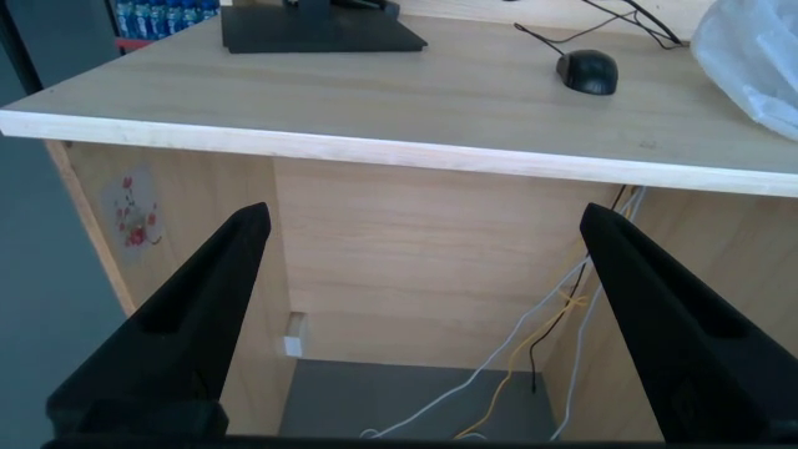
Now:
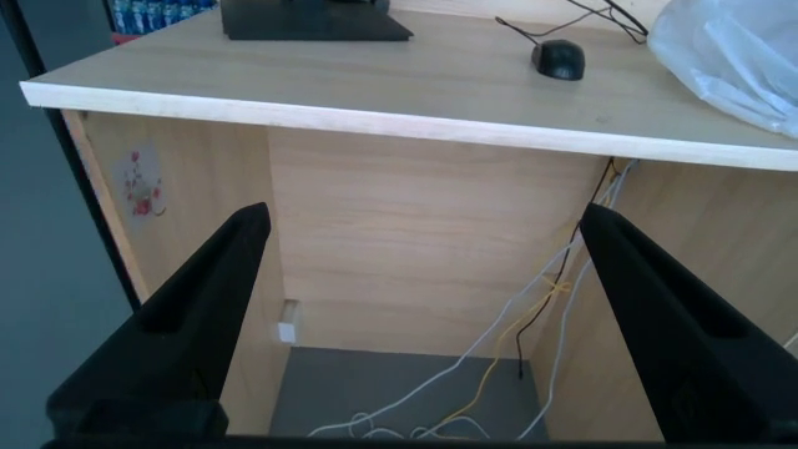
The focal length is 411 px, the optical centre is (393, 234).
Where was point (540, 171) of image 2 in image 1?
[557, 181]
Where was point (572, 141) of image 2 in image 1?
[611, 170]
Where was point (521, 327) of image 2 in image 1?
[535, 340]
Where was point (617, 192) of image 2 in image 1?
[639, 204]
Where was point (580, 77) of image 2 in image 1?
[612, 92]
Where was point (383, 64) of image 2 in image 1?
[396, 80]
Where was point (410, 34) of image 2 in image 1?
[424, 43]
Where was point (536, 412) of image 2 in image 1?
[553, 428]
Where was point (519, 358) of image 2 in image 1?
[532, 371]
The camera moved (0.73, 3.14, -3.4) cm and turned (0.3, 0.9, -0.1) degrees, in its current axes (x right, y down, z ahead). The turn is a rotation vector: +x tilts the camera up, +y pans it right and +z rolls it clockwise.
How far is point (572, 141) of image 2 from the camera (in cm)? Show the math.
Same point in image 1: (611, 170)
Lens distortion: small
With the camera's turn undone = (611, 170) rotated by (-0.3, -0.9, 0.1) degrees = (603, 173)
Shift in y = 173 - 141 = 32 px
Pixels from centre = 173 - 234 = -61 px
Depth = (focal length * move down - pixels from centre * move ahead) / shift = (411 * 3.14 - (-61) * (-3.4)) / 32 = (1290.54 - 207.4) / 32 = 1083.14 / 32 = 33.8 cm
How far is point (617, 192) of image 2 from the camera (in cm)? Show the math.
Same point in image 1: (639, 204)
Lens distortion: small
With the camera's turn undone = (639, 204) rotated by (-0.3, -0.9, 0.1) degrees = (630, 207)
Shift in y = 207 - 192 = 15 px
Pixels from centre = 207 - 234 = -27 px
Depth = (focal length * move down - pixels from centre * move ahead) / shift = (411 * 3.14 - (-27) * (-3.4)) / 15 = (1290.54 - 91.8) / 15 = 1198.74 / 15 = 79.9 cm
